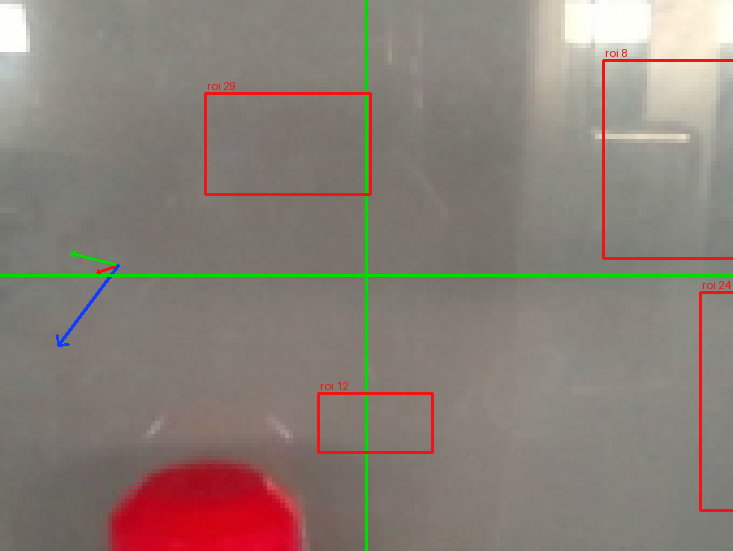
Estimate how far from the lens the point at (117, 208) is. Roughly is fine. 16 cm
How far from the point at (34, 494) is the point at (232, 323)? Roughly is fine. 4 cm
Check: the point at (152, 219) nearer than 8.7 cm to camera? nope
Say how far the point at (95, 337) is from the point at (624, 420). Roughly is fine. 8 cm
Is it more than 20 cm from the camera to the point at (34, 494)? nope
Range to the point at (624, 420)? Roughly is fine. 17 cm
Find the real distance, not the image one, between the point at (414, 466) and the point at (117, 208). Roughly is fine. 6 cm
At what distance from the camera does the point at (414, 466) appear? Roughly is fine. 17 cm
